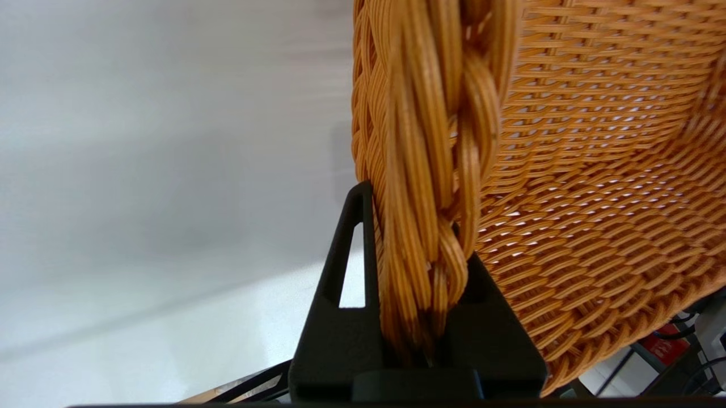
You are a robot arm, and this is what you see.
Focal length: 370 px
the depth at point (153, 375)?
0.233 meters
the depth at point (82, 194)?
0.156 meters
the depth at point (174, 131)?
0.159 meters
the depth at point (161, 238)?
0.184 meters
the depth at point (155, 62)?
0.142 meters
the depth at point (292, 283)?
0.243 meters
